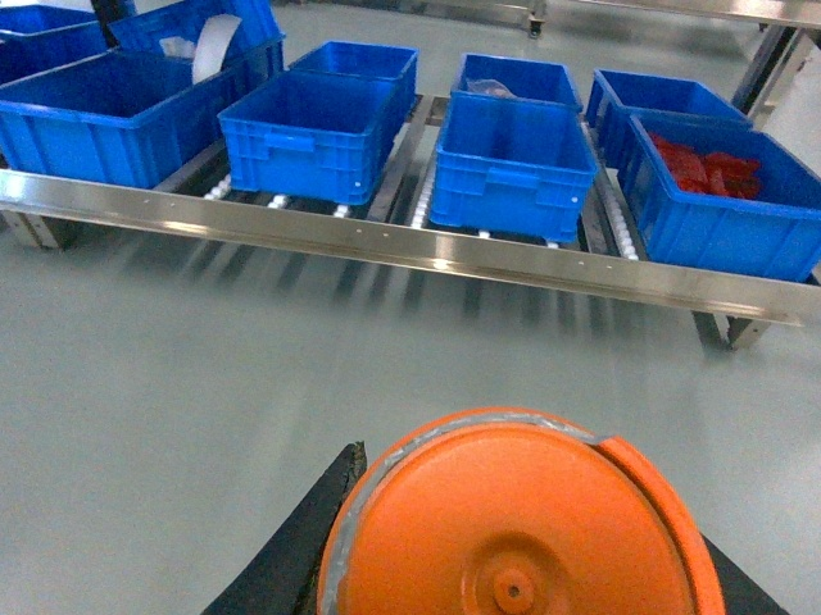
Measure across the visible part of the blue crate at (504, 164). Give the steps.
True size ≈ 30.8 cm
Opposite edges: (438, 155), (593, 178)
Apparent size = √((593 - 438)² + (178 - 155)²) = 157 px
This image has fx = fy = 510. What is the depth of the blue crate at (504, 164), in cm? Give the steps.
Distance = focal length · true size / apparent size = 510 · 30.8 / 157 = 100.1 cm
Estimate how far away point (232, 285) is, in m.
1.45
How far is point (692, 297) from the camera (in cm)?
107.8
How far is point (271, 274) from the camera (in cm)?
148.7
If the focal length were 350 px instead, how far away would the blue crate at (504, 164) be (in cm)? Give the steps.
Distance = focal length · true size / apparent size = 350 · 30.8 / 157 = 68.7 cm
